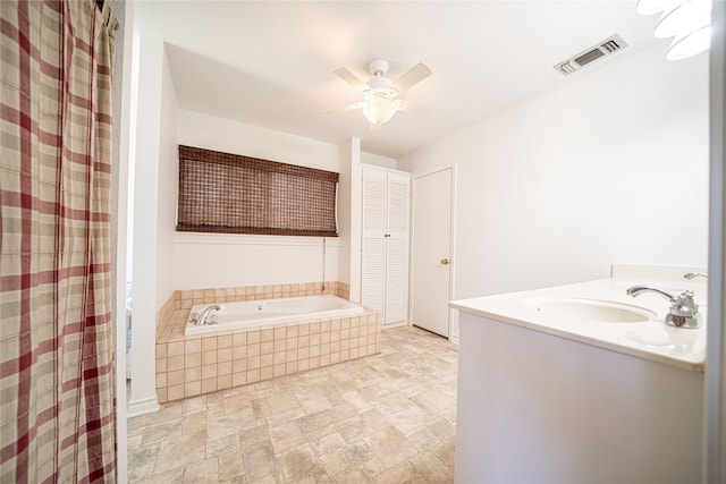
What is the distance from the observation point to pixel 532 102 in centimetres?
218

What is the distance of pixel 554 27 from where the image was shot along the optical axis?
4.82ft

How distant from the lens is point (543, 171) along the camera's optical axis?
6.90 feet

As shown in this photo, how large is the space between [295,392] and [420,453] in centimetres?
99

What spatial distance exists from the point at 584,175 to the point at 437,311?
201 centimetres

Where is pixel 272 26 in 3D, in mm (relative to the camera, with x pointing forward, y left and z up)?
(1520, 559, 1336)

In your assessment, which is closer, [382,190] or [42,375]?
[42,375]

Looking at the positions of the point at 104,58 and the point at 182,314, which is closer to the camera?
the point at 104,58

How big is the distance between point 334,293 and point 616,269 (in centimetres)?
276

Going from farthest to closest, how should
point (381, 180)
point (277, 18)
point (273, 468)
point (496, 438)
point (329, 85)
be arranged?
point (381, 180) > point (329, 85) > point (277, 18) > point (273, 468) > point (496, 438)

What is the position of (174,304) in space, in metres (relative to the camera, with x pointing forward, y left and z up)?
(2.43, 1.87, -0.62)

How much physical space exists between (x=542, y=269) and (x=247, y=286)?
2.99 m

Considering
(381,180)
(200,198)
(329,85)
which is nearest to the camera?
(329,85)

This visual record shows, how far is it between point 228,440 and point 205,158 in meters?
2.42

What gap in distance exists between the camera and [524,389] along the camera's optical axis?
77 cm

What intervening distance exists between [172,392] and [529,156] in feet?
11.2

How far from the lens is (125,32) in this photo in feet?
3.18

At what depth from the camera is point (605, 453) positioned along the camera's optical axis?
0.60 meters

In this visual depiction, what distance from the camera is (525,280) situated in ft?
7.32

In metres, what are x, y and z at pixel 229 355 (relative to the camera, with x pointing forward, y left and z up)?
(1.92, 1.05, -0.89)

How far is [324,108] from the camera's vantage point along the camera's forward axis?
2.45 meters

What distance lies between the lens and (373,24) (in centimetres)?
148

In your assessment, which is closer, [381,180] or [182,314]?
[182,314]
